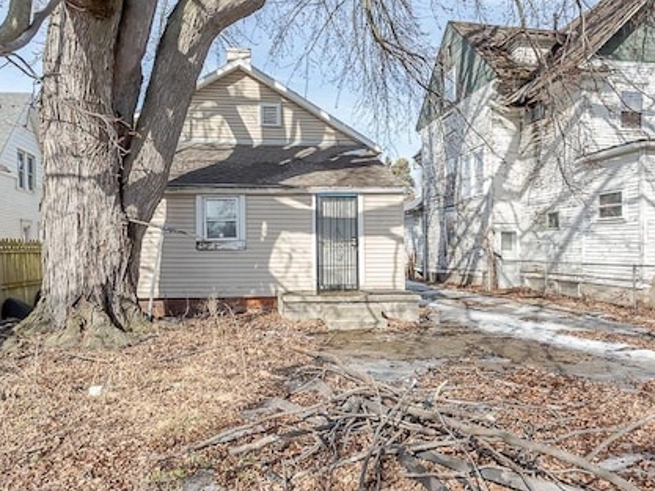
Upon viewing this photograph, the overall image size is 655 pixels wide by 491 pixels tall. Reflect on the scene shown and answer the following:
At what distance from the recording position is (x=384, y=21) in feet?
35.3

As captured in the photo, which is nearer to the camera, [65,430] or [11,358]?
[65,430]

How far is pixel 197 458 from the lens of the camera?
11.5 ft

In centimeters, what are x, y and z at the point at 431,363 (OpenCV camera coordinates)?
(140, 159, 679)

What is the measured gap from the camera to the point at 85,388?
5.09 metres

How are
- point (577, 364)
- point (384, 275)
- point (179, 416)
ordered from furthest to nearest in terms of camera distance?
point (384, 275), point (577, 364), point (179, 416)

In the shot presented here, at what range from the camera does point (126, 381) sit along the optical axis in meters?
5.20

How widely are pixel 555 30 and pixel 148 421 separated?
805 cm

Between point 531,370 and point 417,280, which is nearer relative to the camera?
point 531,370

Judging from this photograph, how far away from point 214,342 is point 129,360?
1402 mm

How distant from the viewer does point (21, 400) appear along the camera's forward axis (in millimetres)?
4577

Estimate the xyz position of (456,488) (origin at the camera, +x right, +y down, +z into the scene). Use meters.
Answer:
(0.79, 1.49, 3.07)

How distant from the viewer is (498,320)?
36.4 ft

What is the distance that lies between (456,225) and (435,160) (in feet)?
12.3

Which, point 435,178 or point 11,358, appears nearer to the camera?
point 11,358

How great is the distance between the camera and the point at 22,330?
6.75m

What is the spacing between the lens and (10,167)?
18603 millimetres

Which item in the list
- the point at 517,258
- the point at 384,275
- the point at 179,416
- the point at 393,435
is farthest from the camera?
the point at 517,258

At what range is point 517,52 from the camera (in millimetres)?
18471

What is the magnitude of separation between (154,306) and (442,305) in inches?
297

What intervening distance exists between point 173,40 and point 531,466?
710 cm

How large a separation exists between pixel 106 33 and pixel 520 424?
681 cm

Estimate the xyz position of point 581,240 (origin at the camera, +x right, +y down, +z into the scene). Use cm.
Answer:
(781, -14, 1550)
